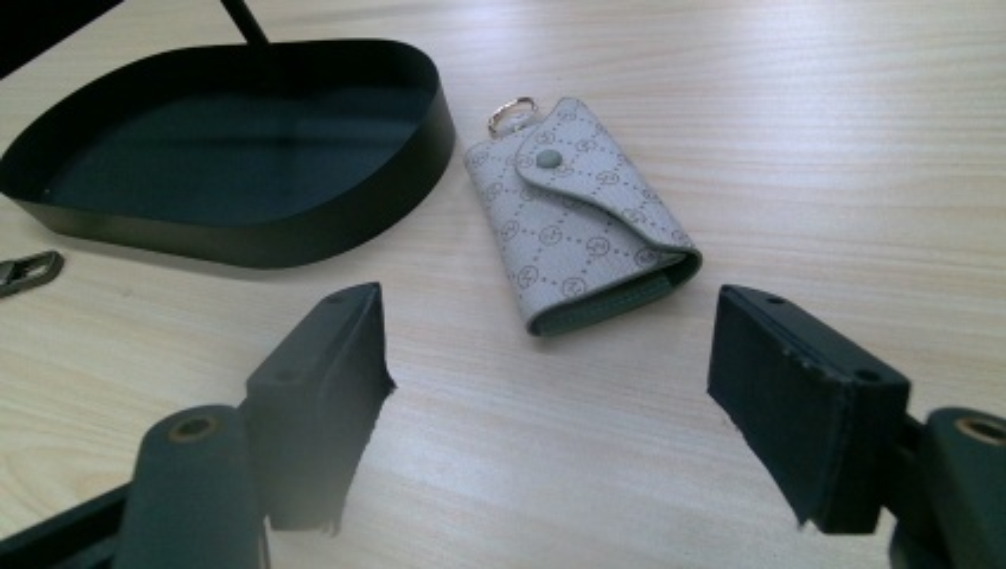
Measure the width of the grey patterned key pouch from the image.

About 5.8 cm

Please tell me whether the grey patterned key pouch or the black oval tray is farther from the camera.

The black oval tray

